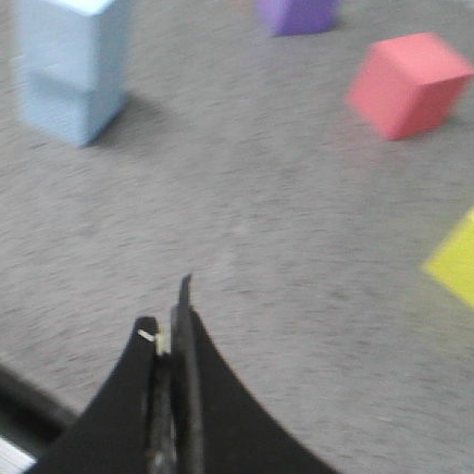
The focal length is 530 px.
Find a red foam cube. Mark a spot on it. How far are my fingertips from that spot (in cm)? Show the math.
Where the fingertips would meet: pixel (172, 356), depth ≈ 11.7 cm
Red foam cube: pixel (412, 79), depth ≈ 43.2 cm
Ahead = object depth − fingertip depth = 43.2 − 11.7 = 31.5 cm
Right of the fingertips ≈ 20.0 cm
Down from the fingertips ≈ -13.5 cm
Straight-line distance = √(ahead² + right² + down²) = √(31.5² + 20.0² + (-13.5)²) = 39.7 cm
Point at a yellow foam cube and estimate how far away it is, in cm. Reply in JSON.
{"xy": [470, 264], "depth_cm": 35.3}
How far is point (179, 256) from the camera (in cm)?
36.7
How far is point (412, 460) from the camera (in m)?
0.294
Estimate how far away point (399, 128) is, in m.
0.460
